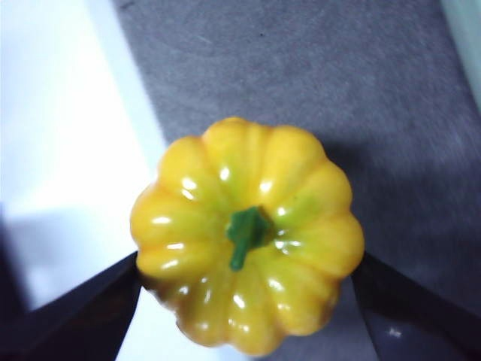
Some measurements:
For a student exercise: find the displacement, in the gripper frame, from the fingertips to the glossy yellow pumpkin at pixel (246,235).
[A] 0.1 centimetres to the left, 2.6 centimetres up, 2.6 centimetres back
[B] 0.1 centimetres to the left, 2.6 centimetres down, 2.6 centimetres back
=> A
